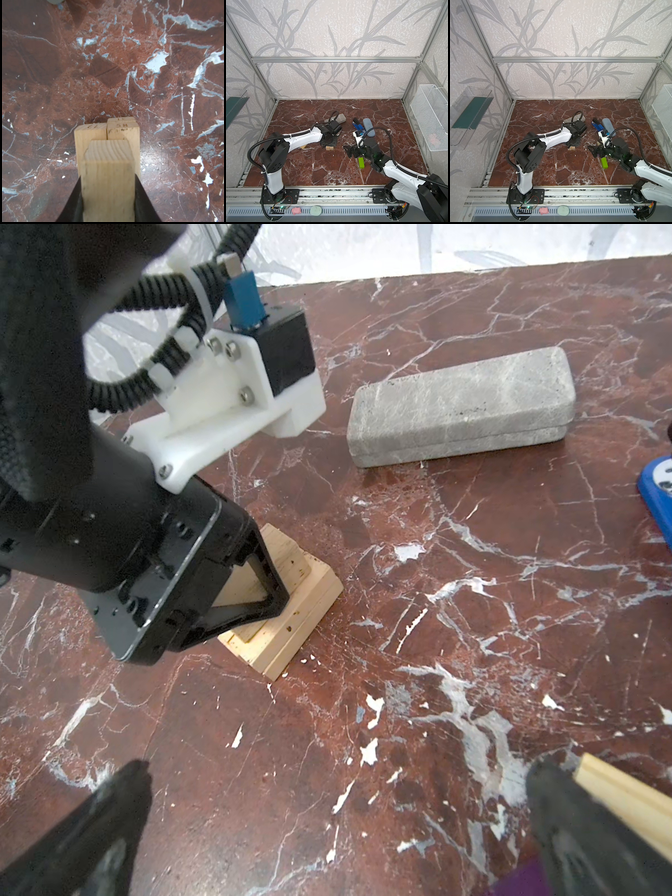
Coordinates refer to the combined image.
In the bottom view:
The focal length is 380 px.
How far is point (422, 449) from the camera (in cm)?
29.7
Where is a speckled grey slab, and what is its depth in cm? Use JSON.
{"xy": [459, 404], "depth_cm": 27.8}
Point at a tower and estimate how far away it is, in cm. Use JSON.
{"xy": [311, 602], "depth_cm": 24.4}
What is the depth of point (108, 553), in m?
0.14
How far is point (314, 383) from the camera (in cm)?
17.8
